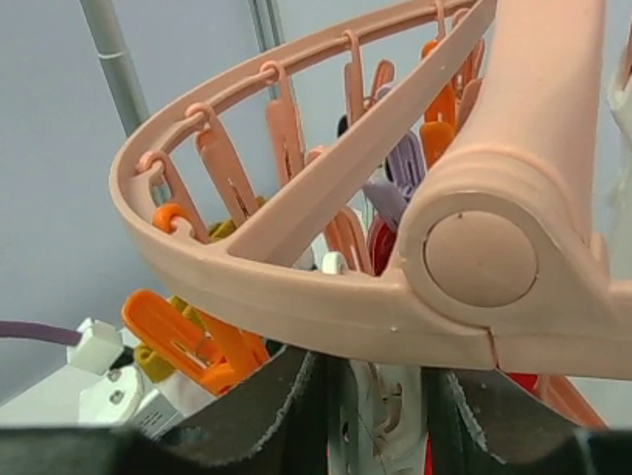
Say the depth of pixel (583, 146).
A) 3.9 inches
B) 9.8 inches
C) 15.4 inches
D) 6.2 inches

A

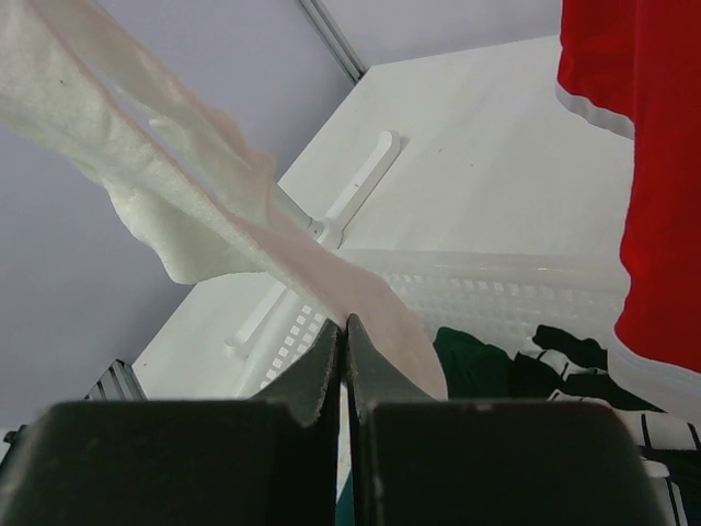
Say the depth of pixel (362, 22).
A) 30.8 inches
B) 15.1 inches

A

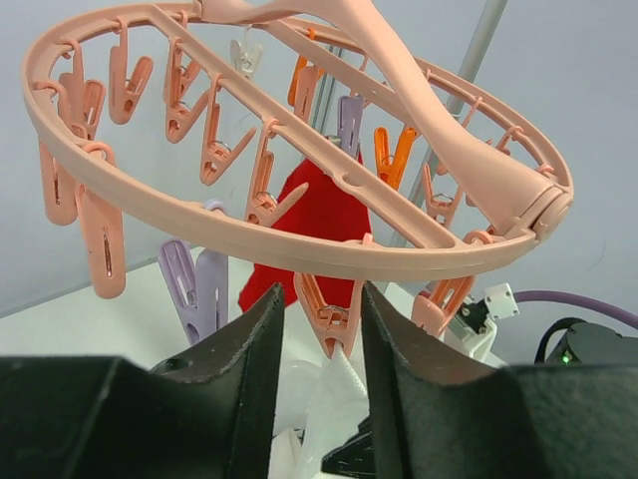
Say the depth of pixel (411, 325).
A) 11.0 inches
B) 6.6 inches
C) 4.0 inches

C

